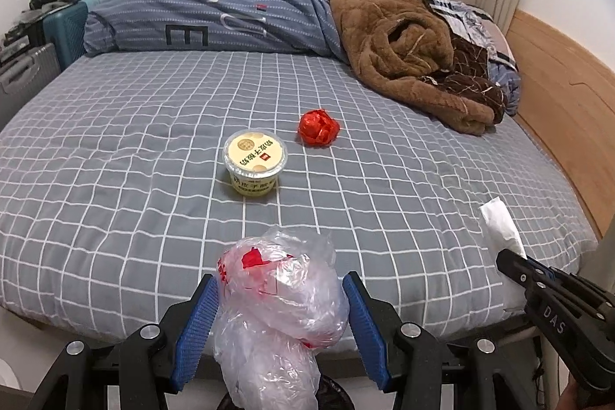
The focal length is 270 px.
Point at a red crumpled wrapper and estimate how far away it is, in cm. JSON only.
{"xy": [319, 128], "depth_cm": 44.3}
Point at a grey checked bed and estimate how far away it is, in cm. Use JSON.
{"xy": [128, 173], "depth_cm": 37.3}
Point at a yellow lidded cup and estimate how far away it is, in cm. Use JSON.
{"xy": [255, 162], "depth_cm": 34.3}
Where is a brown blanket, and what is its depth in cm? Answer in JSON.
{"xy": [408, 51], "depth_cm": 65.9}
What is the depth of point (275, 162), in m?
0.347
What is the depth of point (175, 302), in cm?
27.7
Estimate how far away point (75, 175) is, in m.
0.353
